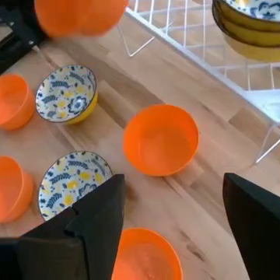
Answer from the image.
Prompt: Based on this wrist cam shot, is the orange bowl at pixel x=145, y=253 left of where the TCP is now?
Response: Yes

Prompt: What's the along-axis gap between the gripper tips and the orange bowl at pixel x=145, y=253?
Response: Approximately 7.4in

